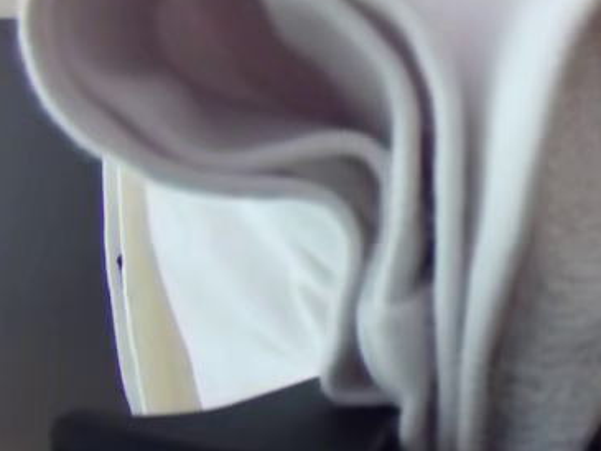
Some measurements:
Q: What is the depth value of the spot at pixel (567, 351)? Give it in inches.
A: It's about 2.2 inches away.
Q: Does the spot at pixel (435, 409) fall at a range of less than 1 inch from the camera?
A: No.
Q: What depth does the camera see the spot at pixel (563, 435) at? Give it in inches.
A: Roughly 2.1 inches.
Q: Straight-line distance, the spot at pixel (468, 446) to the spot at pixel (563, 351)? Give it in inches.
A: Around 0.6 inches, point to point.
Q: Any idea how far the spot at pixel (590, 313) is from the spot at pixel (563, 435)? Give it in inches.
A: They're about 0.6 inches apart.
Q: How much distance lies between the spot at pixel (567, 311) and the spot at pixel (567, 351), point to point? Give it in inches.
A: Somewhere around 0.2 inches.
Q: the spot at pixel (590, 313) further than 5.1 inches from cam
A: No.
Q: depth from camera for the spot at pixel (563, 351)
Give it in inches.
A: The spot at pixel (563, 351) sits about 2.2 inches away.
